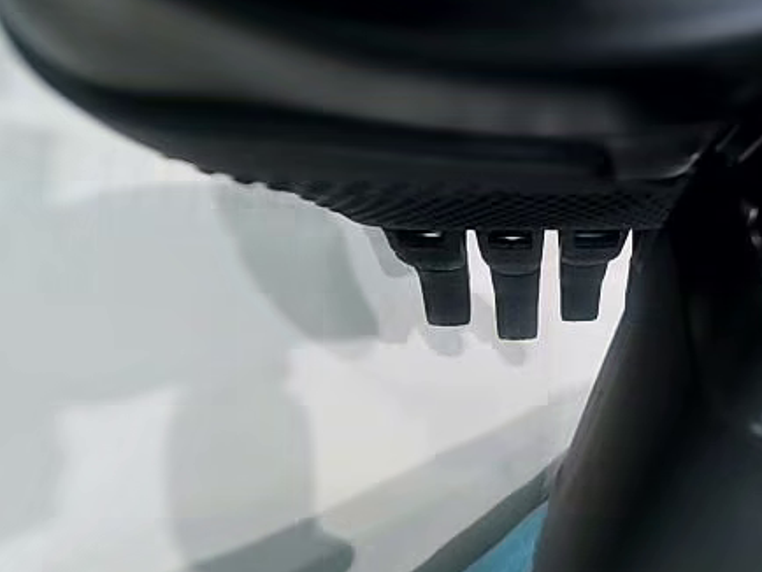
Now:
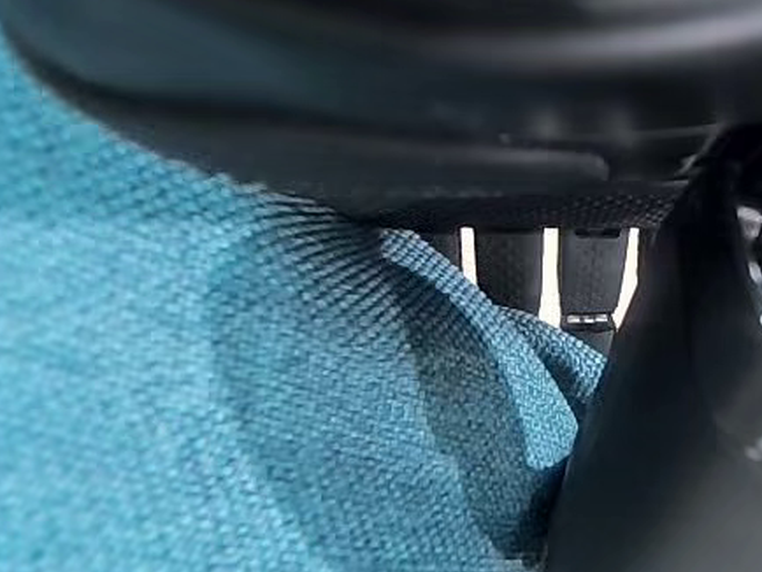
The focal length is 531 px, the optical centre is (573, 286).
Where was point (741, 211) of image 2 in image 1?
moved
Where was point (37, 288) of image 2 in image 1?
out of view
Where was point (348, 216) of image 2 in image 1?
moved
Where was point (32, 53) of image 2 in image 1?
on the gripper
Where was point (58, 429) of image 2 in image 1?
out of view
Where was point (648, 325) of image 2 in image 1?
on the gripper
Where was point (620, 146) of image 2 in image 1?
on the gripper
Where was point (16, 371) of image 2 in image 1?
out of view
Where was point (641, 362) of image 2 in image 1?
on the gripper
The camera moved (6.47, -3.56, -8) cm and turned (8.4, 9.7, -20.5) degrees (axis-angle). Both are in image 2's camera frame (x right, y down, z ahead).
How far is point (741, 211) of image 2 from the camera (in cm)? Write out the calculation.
Same point in image 1: it moved, so can't triangulate
Estimated depth ~ 6.7 cm
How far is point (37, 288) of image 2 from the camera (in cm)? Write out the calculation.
Same point in image 1: out of view, so can't triangulate
Estimated depth ~ 7.1 cm
